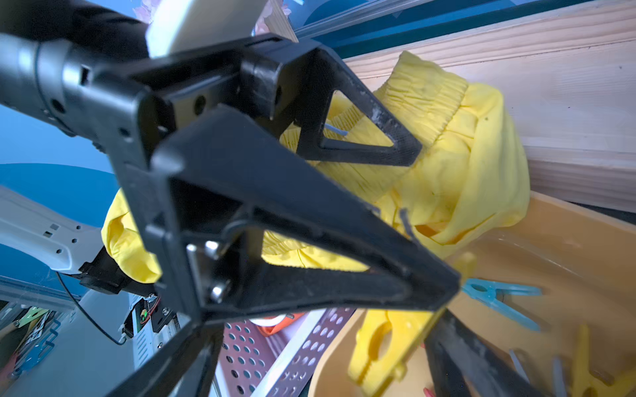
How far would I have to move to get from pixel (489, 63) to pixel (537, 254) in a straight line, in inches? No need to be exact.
12 inches.
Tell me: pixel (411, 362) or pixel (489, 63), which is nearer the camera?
Pixel (411, 362).
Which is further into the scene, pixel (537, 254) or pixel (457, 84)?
Pixel (537, 254).
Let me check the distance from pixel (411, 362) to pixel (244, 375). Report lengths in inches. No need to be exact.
7 inches.
